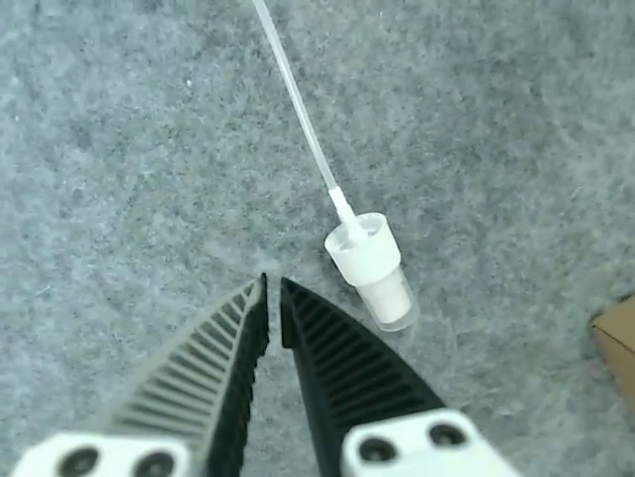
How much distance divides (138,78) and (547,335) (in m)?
0.21

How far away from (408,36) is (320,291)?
0.11 metres

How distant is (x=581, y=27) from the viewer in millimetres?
184

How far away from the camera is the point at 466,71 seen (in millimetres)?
182

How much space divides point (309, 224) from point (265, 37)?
0.07 m

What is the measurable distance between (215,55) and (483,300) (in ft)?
0.51

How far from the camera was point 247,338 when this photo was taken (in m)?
0.11

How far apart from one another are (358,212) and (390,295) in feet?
0.12

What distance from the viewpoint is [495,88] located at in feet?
0.61

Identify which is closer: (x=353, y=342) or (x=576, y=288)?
(x=353, y=342)

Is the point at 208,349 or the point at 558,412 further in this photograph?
the point at 558,412

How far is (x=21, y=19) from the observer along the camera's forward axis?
0.518 ft

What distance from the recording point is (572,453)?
238 millimetres

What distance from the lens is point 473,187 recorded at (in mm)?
193

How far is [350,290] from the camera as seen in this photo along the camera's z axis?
0.20m

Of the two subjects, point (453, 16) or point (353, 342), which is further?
point (453, 16)

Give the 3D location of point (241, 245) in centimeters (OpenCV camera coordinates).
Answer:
(-3.1, 0.2, 18.5)

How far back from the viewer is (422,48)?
0.581 ft

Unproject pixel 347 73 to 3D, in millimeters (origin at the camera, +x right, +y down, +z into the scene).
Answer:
(13, -66, 176)

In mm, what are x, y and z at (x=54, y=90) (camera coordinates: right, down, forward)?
(-96, -55, 164)

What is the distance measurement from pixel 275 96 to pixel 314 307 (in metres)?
0.09
